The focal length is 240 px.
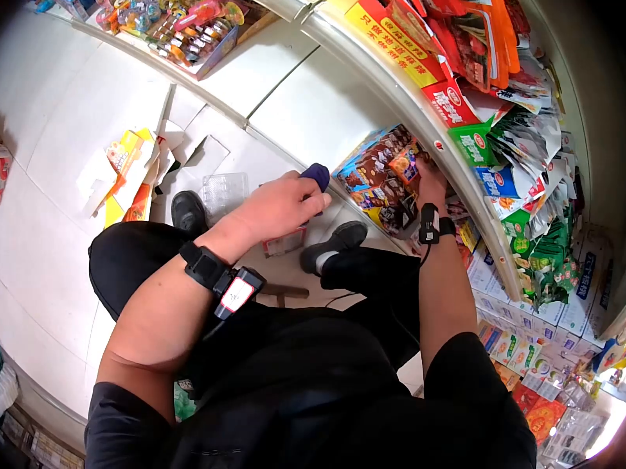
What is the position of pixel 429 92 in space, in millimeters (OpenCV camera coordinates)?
(147, -178, 237)

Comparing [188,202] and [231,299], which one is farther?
[188,202]

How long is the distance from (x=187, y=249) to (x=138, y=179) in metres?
0.517

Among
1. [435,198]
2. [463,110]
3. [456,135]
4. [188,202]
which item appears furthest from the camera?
[188,202]

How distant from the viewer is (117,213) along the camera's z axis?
21.13 inches

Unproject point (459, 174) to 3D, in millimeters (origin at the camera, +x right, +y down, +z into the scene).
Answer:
(232, -96, 321)

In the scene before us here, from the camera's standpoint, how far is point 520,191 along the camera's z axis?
0.799 feet

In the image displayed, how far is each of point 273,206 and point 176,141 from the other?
1.865 ft

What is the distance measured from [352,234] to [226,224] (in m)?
0.615

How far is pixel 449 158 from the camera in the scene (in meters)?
0.306

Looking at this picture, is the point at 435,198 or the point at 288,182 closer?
the point at 288,182

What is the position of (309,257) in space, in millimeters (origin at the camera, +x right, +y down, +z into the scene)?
(-13, 79, 822)

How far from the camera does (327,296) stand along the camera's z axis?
88.6 centimetres

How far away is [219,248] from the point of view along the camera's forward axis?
25.1cm

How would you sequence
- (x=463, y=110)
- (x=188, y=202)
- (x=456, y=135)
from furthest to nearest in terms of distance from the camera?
(x=188, y=202), (x=456, y=135), (x=463, y=110)

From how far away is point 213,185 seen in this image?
2.281 feet

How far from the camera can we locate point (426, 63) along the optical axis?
20.1cm

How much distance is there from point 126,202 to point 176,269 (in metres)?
0.519

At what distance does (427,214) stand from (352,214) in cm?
49.9

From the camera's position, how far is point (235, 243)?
0.262m

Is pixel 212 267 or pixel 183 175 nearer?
pixel 212 267

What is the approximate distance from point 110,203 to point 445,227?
0.886 m

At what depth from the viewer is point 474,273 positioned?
762 mm
